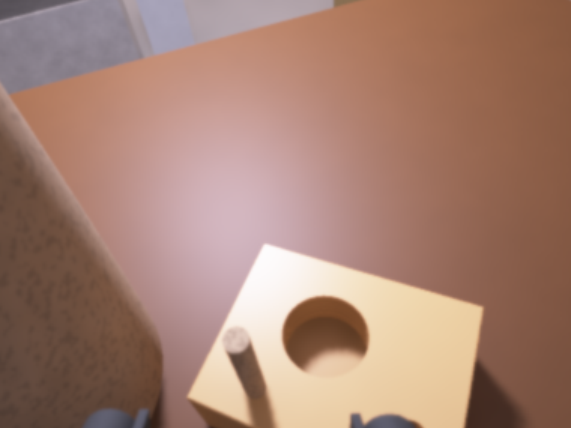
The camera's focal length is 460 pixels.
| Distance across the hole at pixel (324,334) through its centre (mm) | 31 |
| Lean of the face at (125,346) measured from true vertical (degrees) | 1 |
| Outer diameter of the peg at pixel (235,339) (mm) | 8 |
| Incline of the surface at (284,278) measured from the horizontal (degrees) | 0 |
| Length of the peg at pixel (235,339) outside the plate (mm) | 39 |
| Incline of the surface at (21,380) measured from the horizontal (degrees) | 89 |
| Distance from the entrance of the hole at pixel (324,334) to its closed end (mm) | 18 |
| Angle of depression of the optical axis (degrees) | 51 |
